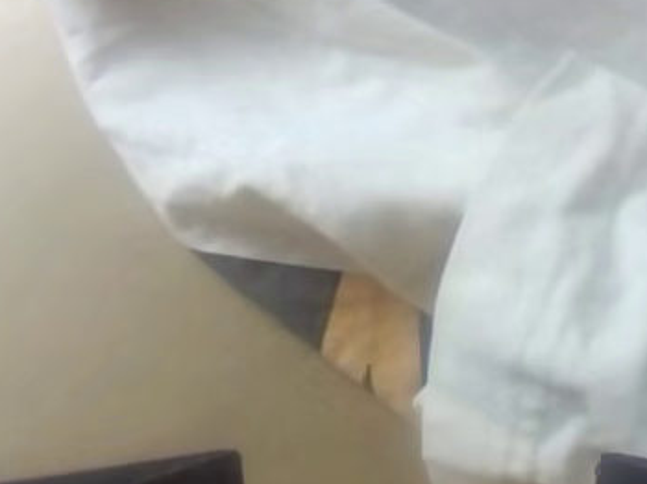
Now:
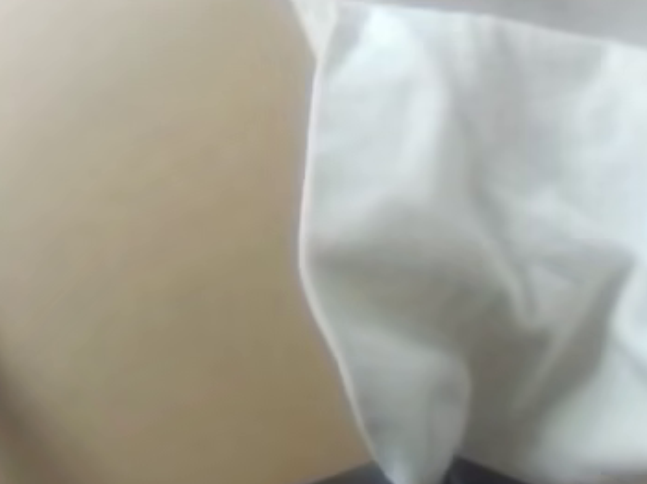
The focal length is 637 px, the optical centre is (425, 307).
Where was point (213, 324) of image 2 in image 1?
out of view
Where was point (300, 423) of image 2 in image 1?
out of view
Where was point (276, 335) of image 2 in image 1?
out of view
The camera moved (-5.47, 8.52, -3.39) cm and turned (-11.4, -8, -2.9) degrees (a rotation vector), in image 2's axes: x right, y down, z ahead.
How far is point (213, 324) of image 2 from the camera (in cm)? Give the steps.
Same point in image 1: out of view, so can't triangulate
Estimated depth ≈ 23.9 cm
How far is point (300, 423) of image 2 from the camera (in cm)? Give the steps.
Same point in image 1: out of view, so can't triangulate
Estimated depth ≈ 23.8 cm
